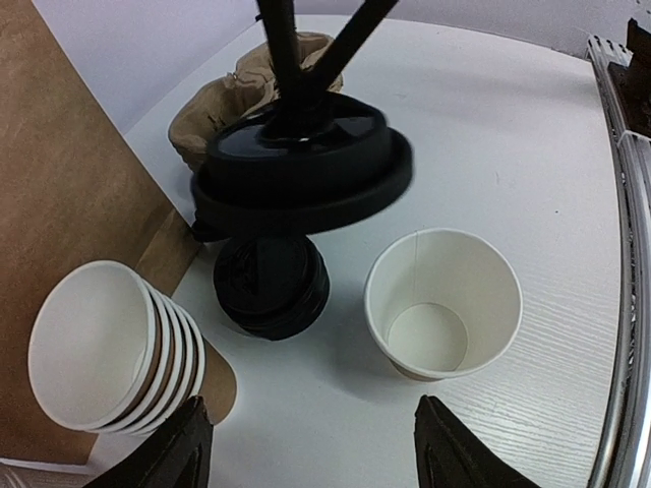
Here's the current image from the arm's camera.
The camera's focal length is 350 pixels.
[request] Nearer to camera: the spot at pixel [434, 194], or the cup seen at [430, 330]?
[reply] I'd say the cup seen at [430, 330].
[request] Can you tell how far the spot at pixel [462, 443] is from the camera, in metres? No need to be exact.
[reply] Maybe 0.06 m.
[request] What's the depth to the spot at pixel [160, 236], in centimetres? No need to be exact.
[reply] Its depth is about 28 cm.
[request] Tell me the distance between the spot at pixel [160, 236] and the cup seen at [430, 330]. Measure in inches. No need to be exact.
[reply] Roughly 9 in in a straight line.
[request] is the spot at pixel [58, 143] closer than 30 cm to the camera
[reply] yes
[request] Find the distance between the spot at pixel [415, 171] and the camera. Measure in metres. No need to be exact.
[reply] 0.35 m or so.
